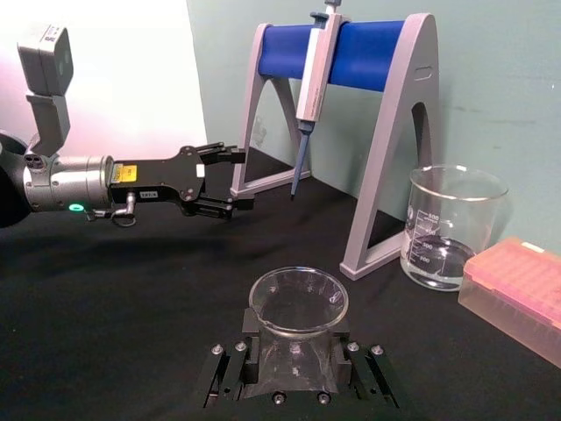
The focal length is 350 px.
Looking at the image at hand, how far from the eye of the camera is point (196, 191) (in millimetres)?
357

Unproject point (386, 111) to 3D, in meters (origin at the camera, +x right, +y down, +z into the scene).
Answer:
(0.108, -0.099, 0.344)

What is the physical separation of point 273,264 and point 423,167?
8.44 inches

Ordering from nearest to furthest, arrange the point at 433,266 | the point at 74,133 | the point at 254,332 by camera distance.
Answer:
the point at 254,332 < the point at 433,266 < the point at 74,133

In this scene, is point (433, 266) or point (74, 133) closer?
point (433, 266)

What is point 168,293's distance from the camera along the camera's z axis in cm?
39.1

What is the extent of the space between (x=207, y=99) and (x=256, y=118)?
0.297 m

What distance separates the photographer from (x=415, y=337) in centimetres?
32.6

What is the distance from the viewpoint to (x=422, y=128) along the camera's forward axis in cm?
38.3

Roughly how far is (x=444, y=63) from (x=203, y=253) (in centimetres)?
37.5

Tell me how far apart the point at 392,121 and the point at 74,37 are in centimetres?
87.3

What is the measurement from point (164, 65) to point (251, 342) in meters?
1.008

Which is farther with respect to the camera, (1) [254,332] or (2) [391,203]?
(2) [391,203]

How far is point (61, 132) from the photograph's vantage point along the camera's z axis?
0.985 feet

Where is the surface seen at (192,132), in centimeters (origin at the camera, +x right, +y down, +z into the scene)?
(-27.4, -24.8, 110.0)

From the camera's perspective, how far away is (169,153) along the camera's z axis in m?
1.091

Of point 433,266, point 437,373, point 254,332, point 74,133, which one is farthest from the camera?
point 74,133

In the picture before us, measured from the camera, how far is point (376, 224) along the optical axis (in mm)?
511

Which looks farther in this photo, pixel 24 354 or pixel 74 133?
pixel 74 133

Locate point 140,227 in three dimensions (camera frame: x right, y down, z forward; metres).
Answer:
(-0.210, 0.026, 0.526)

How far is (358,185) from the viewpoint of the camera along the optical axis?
58.1 centimetres

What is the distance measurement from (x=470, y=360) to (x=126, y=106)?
99.5 centimetres

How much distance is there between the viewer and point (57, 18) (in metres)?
0.821
